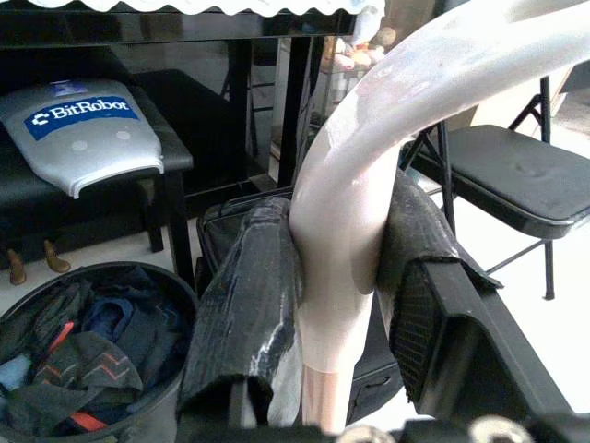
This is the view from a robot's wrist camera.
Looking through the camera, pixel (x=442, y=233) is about 0.068 metres away.
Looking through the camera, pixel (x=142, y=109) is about 0.621 metres away.
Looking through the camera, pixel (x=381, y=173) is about 0.066 metres away.
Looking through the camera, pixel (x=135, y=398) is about 0.473 metres away.
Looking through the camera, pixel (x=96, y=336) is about 0.501 metres away.
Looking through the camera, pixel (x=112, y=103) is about 0.563 metres away.
